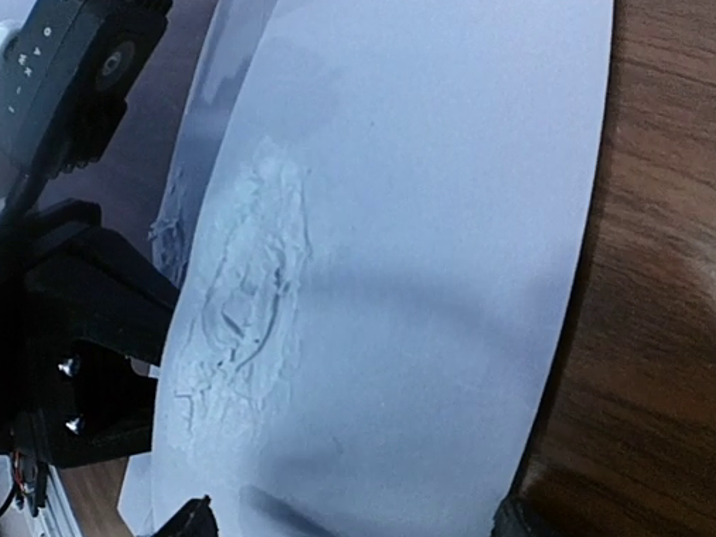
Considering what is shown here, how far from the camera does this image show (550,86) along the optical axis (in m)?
0.10

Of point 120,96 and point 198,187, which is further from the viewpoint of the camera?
point 198,187

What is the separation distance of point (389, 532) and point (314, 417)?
0.04 metres

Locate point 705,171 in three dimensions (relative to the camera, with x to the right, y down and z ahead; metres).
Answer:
(0.070, -0.020, 0.078)

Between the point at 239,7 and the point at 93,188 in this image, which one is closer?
the point at 239,7

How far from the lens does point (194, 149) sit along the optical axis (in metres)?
0.20

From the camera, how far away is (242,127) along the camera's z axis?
0.17 m

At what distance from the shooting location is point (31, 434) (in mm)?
116

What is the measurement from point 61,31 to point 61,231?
0.07 meters

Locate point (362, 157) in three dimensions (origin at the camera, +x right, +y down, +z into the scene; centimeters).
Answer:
(0.1, -3.1, 13.0)

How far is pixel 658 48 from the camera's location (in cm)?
8.6

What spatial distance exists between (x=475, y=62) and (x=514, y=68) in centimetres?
1.1

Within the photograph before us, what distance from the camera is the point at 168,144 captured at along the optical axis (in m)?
0.23

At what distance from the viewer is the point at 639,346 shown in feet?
0.27

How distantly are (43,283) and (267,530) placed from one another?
0.10m

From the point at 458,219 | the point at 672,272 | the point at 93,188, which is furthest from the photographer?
the point at 93,188

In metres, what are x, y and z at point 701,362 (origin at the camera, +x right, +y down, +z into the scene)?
(0.066, 0.018, 0.074)

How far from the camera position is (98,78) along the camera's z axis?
9.6cm

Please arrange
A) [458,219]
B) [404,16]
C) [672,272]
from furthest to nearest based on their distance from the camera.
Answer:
[404,16] → [458,219] → [672,272]

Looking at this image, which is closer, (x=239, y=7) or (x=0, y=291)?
(x=0, y=291)

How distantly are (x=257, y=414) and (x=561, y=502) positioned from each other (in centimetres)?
8.8

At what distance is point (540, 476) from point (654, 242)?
54mm

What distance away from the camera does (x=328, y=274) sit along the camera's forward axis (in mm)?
133
